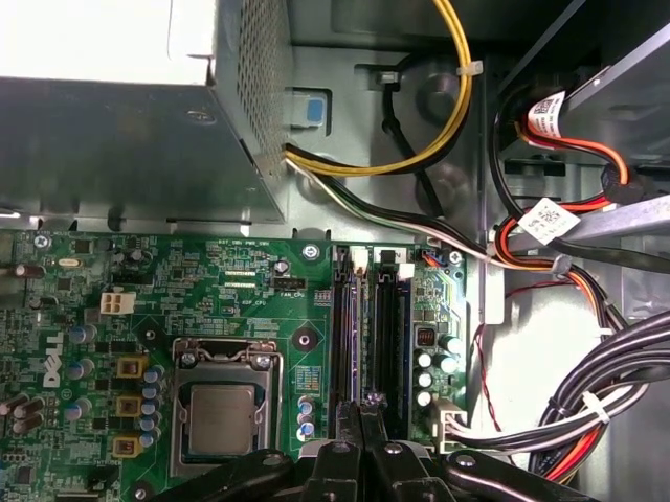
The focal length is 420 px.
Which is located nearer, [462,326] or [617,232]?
[617,232]

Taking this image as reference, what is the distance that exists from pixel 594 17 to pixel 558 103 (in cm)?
2.9

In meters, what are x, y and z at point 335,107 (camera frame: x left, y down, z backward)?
(-0.001, -0.081, -0.225)

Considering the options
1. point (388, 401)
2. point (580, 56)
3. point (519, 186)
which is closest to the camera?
point (580, 56)

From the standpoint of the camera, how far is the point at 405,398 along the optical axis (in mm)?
192

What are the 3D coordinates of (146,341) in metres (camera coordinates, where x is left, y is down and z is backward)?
(0.091, 0.041, -0.201)

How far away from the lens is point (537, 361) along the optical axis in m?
0.222

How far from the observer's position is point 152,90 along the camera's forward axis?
0.228 ft

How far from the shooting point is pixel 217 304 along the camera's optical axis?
0.204 metres

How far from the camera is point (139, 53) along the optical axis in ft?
0.221

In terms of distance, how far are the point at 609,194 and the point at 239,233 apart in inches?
6.24

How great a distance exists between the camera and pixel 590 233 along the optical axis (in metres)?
0.131

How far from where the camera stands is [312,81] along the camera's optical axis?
0.740 ft

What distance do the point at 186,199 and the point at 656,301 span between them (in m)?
0.191

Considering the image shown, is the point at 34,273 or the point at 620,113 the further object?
the point at 34,273

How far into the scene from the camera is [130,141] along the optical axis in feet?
0.314

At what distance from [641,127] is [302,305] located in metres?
0.166

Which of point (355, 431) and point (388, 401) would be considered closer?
point (355, 431)

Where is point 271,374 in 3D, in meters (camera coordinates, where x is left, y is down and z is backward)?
(0.030, 0.057, -0.199)

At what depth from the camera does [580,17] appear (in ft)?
0.494

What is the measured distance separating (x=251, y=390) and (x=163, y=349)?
0.156 ft

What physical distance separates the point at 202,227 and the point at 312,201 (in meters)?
0.058

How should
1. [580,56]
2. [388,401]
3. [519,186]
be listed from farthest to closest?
[519,186]
[388,401]
[580,56]
